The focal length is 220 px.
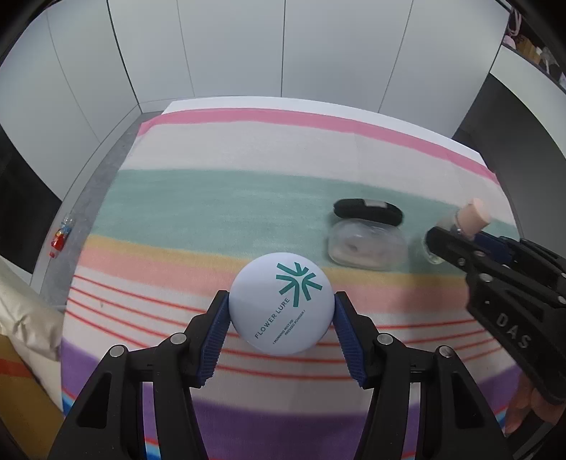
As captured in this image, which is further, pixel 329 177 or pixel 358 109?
pixel 358 109

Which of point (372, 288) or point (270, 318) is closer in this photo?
point (270, 318)

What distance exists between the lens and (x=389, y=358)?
61mm

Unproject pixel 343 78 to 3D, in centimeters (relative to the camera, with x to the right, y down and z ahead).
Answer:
(26.6, -66.3, 77.1)

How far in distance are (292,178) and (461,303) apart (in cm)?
19.7

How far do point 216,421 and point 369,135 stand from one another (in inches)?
12.41

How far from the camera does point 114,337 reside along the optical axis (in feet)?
0.388

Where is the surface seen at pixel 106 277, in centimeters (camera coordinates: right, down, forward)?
(-15.1, 3.9, 14.0)

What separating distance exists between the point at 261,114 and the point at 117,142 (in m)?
1.177

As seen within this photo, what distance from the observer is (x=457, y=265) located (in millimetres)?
103

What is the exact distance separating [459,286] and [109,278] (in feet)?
1.022

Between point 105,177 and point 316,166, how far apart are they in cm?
107.7

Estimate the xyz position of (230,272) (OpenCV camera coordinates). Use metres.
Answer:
(-0.038, 0.030, 0.152)

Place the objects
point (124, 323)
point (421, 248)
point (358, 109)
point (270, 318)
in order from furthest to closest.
point (358, 109) → point (421, 248) → point (124, 323) → point (270, 318)

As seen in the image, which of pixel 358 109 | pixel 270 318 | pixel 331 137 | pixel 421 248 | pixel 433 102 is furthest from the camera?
pixel 433 102

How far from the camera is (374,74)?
2.330 feet

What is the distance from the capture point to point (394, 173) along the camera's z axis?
0.681 feet

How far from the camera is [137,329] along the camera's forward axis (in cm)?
12.5

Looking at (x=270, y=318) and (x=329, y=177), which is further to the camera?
(x=329, y=177)

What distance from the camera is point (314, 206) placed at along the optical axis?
0.181 meters

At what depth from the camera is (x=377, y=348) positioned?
0.225 feet

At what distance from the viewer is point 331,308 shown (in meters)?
0.109

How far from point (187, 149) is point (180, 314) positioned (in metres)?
0.168
